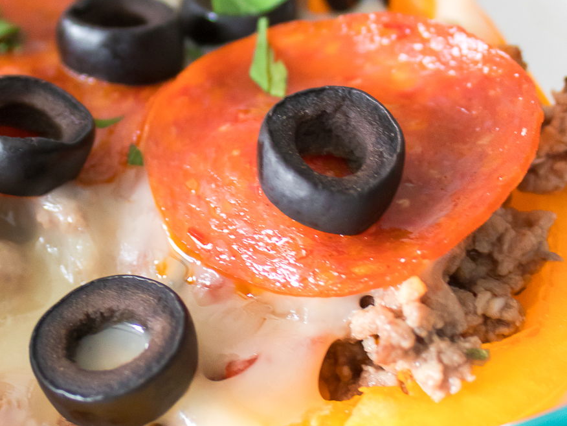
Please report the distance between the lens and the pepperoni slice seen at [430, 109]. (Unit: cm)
20.4 centimeters
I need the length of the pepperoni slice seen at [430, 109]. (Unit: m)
0.040 meters
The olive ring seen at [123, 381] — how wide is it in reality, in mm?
16 millimeters
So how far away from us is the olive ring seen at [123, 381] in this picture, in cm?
18.8 centimeters
